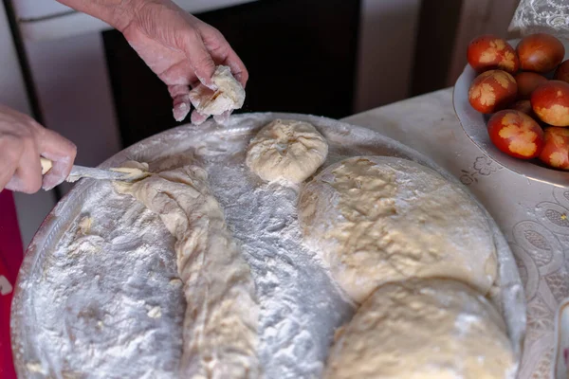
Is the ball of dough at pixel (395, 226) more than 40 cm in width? no
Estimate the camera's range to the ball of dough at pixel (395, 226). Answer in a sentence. The ball of dough at pixel (395, 226) sits about 72.4 cm away.
